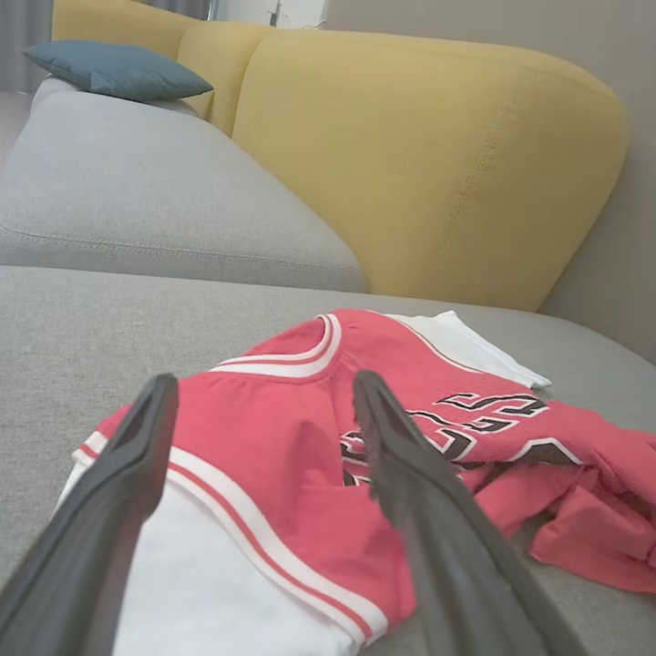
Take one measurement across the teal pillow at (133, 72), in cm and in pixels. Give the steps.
Actual size ≈ 64.8 cm
Opposite edges: (26, 51), (212, 88)
Size in the image = √((212 - 26)² + (88 - 51)²) = 190 px
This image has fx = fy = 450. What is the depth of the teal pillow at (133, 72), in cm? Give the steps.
Distance = focal length · actual size / size in the image = 450 · 64.8 / 190 = 153.5 cm
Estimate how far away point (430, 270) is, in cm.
67.9
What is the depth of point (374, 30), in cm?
133.1
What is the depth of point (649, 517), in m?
0.23
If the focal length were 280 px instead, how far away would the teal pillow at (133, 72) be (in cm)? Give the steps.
Distance = focal length · actual size / size in the image = 280 · 64.8 / 190 = 95.5 cm
